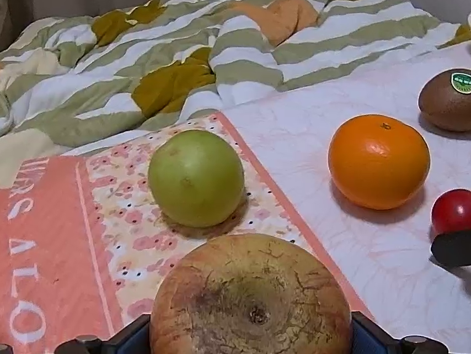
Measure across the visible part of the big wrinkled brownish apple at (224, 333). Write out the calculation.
Physical size ≈ 6.3 cm
Opposite edges: (150, 333), (351, 333)
Apparent size = 351 - 150 = 201 px
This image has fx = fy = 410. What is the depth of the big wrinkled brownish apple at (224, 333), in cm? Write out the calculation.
Depth = focal length × physical size / apparent size = 410 × 6.3 / 201 = 12.9 cm
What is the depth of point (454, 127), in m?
0.260
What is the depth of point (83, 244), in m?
0.224
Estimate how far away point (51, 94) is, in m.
0.707
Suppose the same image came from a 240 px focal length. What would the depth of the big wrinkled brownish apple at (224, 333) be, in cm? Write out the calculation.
Depth = focal length × physical size / apparent size = 240 × 6.3 / 201 = 7.5 cm
